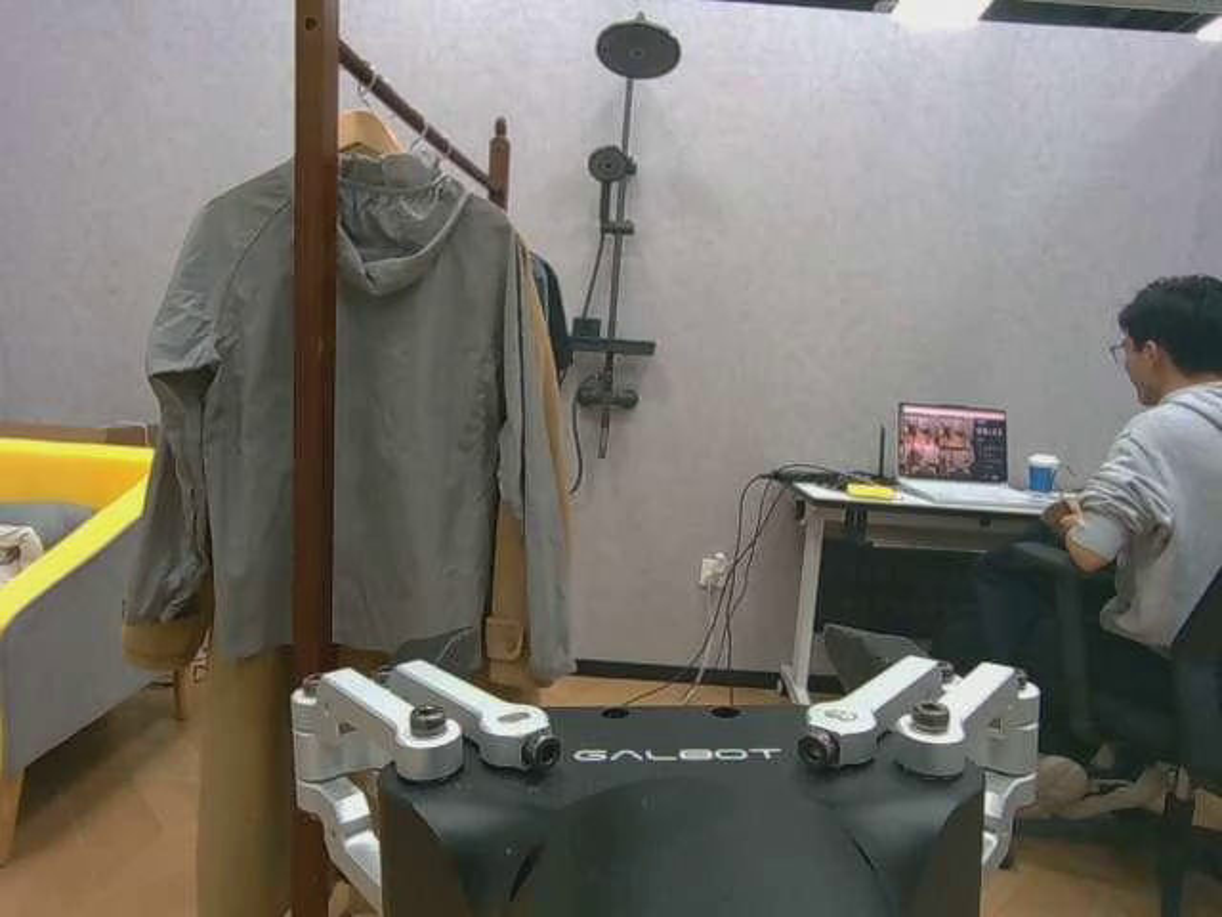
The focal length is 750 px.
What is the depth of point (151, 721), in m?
2.008
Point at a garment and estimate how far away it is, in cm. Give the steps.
Position in the image: (1152, 505)
Opposite edges: (1145, 411), (1145, 642)
Size in pixels = 642 - 411 = 231 px
Actual size: about 44.2 cm
Distance from the camera = focal length * actual size / size in pixels = 750 * 44.2 / 231 = 143.5 cm
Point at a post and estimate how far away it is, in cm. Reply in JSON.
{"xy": [316, 106], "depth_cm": 86.9}
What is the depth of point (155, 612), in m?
0.990
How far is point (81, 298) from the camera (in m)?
2.448
